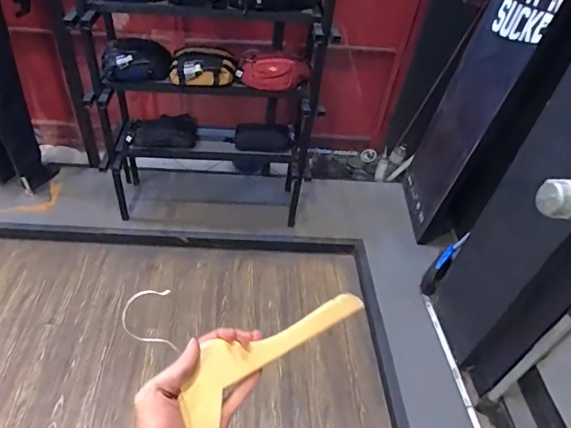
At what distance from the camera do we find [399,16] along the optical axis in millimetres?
2139

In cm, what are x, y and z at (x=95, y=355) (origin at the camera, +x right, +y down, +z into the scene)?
(-73.1, 54.3, 156.5)

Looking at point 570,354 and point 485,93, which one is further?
point 485,93

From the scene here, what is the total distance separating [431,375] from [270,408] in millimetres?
610

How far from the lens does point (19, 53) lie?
6.115ft

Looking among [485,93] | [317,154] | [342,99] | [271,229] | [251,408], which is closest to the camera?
[251,408]

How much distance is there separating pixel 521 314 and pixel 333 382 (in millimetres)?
701

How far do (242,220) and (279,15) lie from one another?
1019 millimetres

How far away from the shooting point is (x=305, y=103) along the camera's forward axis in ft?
5.401

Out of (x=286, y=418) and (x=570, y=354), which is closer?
(x=570, y=354)

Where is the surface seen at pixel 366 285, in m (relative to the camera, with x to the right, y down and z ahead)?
(0.355, 0.318, 1.890)

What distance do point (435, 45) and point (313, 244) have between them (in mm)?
1186

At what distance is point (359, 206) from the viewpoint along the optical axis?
2.273 meters

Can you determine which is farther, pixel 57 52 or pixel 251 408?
pixel 57 52

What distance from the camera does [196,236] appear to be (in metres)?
2.074

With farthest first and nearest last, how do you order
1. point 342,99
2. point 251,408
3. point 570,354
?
point 342,99
point 251,408
point 570,354

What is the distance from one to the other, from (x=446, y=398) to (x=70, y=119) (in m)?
2.336

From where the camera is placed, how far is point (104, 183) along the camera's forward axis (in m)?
2.088

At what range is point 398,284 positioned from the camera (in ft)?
6.042

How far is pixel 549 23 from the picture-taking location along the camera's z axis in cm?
140.3

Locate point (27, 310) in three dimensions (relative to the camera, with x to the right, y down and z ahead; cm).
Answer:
(-107.6, 40.2, 168.0)

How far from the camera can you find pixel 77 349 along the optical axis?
1583mm

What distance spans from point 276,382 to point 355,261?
698 millimetres
